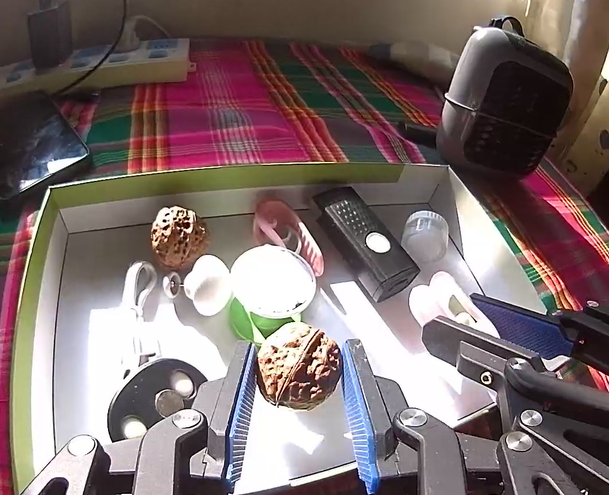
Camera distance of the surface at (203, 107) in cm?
27.7
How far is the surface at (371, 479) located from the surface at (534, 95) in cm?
29.7
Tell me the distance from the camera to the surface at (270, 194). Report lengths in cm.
19.5
